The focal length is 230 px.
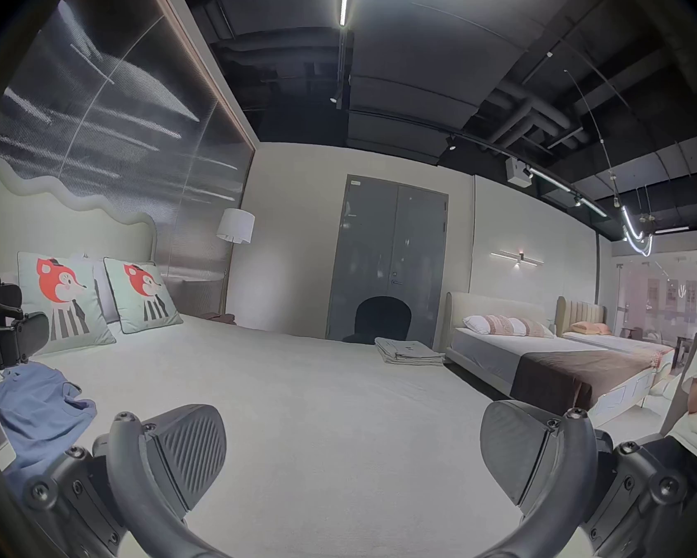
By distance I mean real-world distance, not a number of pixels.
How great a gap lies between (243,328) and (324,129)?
3.044 meters

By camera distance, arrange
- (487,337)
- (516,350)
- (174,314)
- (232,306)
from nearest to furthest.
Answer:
(174,314)
(516,350)
(487,337)
(232,306)

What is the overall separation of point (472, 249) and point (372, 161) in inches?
73.52

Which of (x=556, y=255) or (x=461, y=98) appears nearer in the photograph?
(x=461, y=98)

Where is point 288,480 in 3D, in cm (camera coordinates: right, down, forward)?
(-10.1, 32.0, 27.5)

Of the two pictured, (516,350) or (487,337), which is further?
(487,337)

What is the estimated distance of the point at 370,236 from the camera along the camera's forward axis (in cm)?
297.3

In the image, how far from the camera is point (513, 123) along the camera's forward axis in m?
2.300

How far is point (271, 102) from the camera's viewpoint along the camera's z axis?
3.036 metres

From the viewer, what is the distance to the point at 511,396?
138.5cm

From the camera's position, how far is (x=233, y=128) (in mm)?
2235

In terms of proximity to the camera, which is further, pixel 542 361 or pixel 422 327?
pixel 422 327

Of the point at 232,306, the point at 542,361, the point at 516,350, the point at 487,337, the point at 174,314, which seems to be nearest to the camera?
the point at 174,314

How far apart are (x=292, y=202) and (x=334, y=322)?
1.646 metres

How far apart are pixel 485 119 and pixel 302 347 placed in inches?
156.33

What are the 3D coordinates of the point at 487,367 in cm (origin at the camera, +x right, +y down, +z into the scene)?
(129.5, 81.0, 182.3)

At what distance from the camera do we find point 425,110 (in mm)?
2005

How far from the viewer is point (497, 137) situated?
106.60 inches

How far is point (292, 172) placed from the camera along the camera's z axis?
2.962m

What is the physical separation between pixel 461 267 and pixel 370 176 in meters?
1.776

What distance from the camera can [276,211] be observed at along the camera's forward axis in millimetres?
2927

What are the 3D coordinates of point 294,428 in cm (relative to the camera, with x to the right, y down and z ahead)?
(-12.0, 32.3, 43.3)

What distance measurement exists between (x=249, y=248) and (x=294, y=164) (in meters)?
1.312
